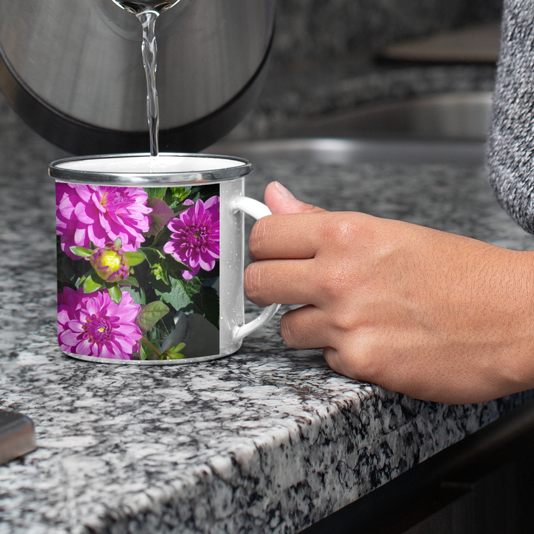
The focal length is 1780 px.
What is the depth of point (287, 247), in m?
0.76
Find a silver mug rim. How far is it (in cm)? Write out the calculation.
Pixel: (150, 176)
Endpoints: (47, 171), (251, 171)
Size in the image = 251 - 47 = 204 px
Real size: about 8.4 cm
Depth = focal length * real size / size in the image = 1780 * 8.4 / 204 = 73.3 cm
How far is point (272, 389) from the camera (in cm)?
72.1
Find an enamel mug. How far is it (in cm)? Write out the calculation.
Pixel: (152, 257)
Endpoints: (149, 155), (154, 363)
Size in the image = sqrt((154 - 149)^2 + (363 - 155)^2) = 208 px
Real size: about 8.7 cm
Depth = focal length * real size / size in the image = 1780 * 8.7 / 208 = 74.5 cm
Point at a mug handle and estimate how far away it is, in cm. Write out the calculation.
Pixel: (254, 213)
Endpoints: (250, 197), (255, 328)
Size in the image = sqrt((255 - 250)^2 + (328 - 197)^2) = 131 px
Real size: about 5.6 cm
Depth = focal length * real size / size in the image = 1780 * 5.6 / 131 = 76.1 cm
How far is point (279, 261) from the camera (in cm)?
75.6
